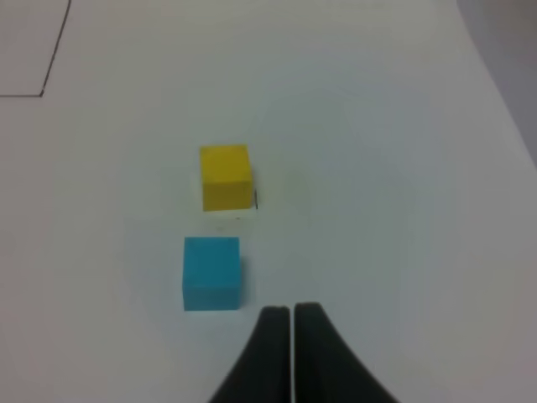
Along the viewing direction, how far away is the yellow cube near (226, 170)? A rough figure will do. Spell it out.
Four hundred five millimetres
I need to line up with the blue block near (211, 264). How far sideways? A rough figure will do. Spell it out.
Left forty-two millimetres
Still short of the blue block near (211, 264) after the jaws advance 300 millimetres straight ahead? (Y/N)
N
Does the direction the gripper faces take it within 30 millimetres of the yellow cube near (226, 170)? (Y/N)
N
